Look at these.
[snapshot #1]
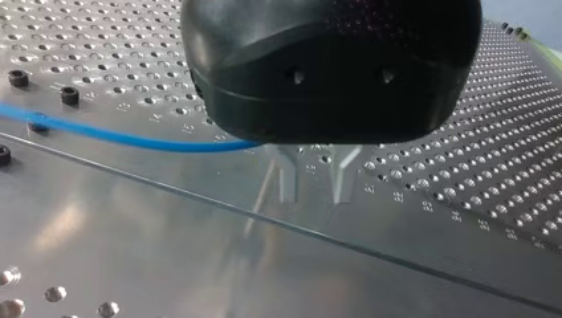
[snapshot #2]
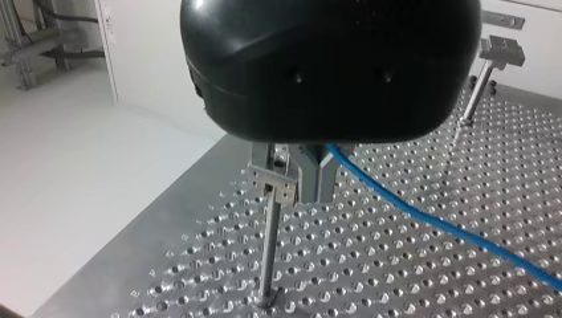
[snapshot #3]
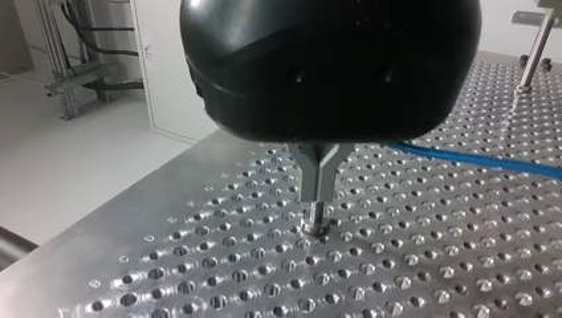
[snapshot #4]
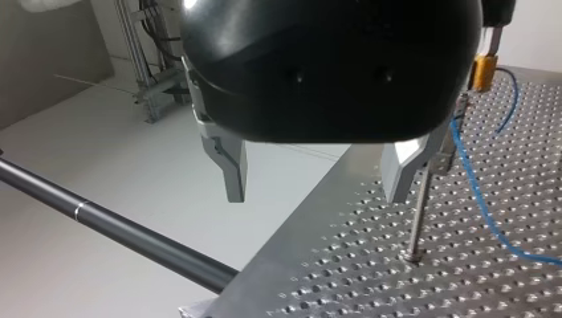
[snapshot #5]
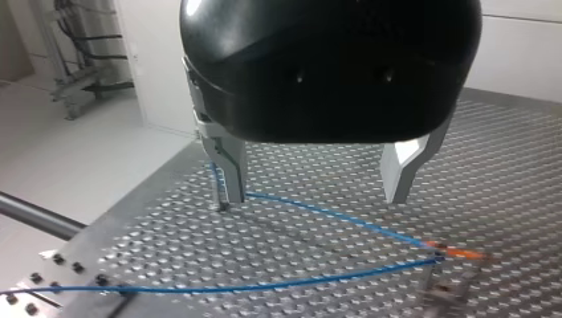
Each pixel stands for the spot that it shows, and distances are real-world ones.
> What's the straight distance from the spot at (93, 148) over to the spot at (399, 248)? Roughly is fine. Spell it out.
One hundred seventy-six centimetres
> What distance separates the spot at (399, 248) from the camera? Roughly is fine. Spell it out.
Forty-eight centimetres
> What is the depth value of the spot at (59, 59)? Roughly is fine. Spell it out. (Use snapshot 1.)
Twenty-six centimetres
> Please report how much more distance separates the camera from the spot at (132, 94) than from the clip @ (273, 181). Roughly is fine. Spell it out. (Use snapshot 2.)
One hundred forty-three centimetres
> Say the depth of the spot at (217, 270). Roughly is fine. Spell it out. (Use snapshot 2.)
Thirty-one centimetres
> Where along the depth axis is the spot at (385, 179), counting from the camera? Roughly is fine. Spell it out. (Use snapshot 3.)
Thirty-one centimetres
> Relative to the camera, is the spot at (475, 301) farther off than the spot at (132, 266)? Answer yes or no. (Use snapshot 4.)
No
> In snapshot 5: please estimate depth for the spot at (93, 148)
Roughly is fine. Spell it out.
One hundred ninety centimetres
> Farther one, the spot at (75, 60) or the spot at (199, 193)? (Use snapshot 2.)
The spot at (75, 60)
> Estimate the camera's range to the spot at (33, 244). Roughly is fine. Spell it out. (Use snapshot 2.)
One hundred seventeen centimetres
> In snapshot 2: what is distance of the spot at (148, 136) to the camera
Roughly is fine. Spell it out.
One hundred fifty-nine centimetres
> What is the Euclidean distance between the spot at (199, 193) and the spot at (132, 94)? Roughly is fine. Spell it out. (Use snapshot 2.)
One hundred forty-one centimetres
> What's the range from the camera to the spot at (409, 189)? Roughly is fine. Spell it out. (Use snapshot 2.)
Forty-two centimetres
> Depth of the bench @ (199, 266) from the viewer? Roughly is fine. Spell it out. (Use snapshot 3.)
Twenty-three centimetres
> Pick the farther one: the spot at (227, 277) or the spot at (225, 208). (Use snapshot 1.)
The spot at (225, 208)
